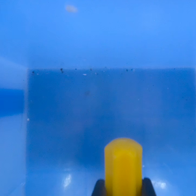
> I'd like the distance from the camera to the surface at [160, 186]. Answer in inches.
That's 5.4 in.
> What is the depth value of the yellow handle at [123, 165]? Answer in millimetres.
82 mm.
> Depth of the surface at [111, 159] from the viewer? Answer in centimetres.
That's 8.5 cm.
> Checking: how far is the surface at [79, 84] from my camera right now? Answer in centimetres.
Depth: 14.1 cm.
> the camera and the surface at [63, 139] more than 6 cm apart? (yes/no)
Yes
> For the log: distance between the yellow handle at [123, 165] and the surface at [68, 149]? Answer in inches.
About 2.7 in, straight-line.
